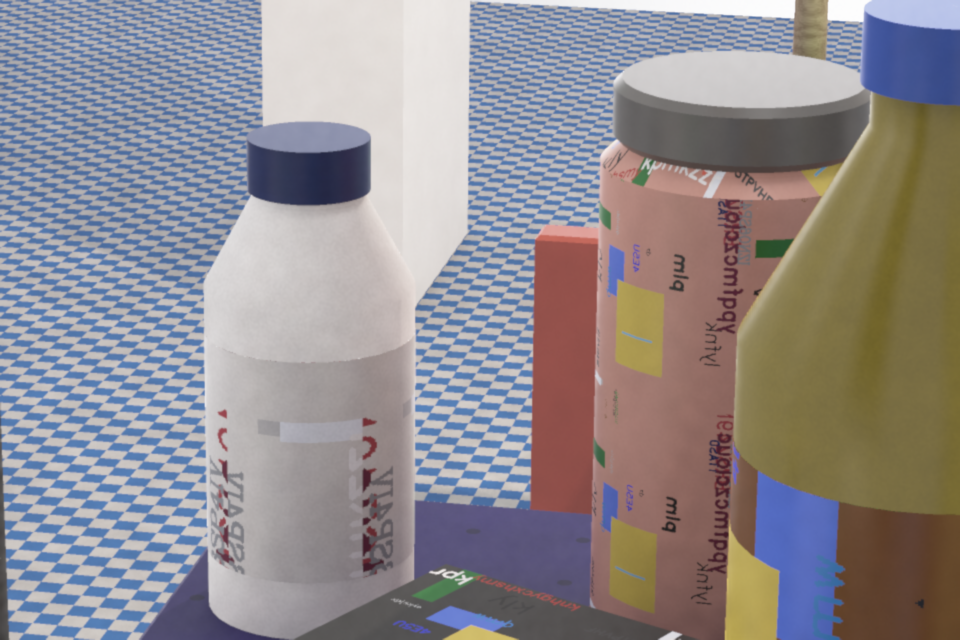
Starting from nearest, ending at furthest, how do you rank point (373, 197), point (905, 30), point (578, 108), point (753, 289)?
point (905, 30) < point (753, 289) < point (373, 197) < point (578, 108)

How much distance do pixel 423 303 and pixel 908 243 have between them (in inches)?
123.32

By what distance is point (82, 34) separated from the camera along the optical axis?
4.993m

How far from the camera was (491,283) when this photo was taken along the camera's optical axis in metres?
3.735

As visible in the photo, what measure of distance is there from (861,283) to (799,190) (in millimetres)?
171

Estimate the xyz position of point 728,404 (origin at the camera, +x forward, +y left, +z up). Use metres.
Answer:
(0.711, -0.057, -0.019)

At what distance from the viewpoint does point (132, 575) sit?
286.0 cm

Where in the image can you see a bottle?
[308,390]

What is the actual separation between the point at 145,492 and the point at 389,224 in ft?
1.941

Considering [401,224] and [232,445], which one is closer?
[232,445]

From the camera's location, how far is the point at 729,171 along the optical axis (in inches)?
27.51

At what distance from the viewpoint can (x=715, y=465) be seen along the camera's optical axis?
71.6 centimetres

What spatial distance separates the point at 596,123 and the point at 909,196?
3.961 m

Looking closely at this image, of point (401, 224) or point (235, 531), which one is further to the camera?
point (401, 224)

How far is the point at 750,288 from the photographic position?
702 mm

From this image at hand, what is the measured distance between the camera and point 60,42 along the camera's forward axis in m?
4.936

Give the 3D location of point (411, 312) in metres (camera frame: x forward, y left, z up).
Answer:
(0.758, 0.017, 0.002)

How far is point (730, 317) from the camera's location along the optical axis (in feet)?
2.311
